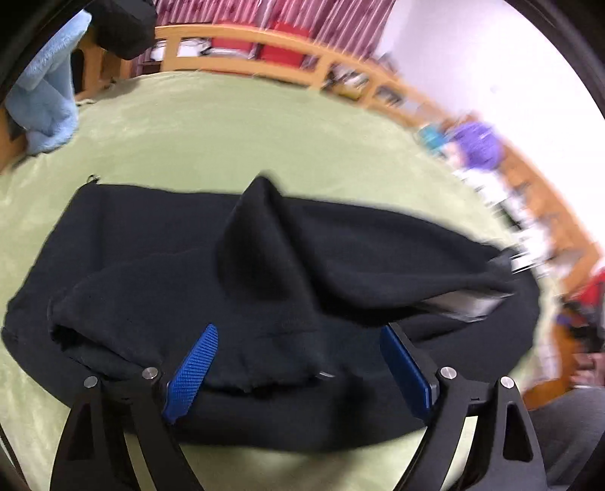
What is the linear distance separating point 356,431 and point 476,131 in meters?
1.629

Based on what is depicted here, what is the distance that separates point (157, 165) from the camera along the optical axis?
260 millimetres

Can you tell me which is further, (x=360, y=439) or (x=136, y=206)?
(x=136, y=206)

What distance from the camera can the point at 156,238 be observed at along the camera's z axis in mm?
176

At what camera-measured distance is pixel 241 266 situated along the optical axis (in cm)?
16.4

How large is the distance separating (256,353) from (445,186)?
799mm

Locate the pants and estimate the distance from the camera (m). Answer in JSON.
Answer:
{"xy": [265, 272], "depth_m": 0.154}

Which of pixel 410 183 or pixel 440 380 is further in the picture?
pixel 410 183

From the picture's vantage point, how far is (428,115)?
1.257 meters

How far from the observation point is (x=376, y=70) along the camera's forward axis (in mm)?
788

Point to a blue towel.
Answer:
(45, 98)

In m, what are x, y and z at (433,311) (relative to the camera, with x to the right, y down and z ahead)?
(0.140, 0.052, 0.211)

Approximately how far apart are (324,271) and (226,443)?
0.146m

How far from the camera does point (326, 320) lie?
0.589 ft

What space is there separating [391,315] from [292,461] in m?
0.148

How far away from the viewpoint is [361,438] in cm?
12.4

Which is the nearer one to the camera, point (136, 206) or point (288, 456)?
point (288, 456)

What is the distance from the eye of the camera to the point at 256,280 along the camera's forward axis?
0.515 feet

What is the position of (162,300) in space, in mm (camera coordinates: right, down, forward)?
(-96, 27, 143)
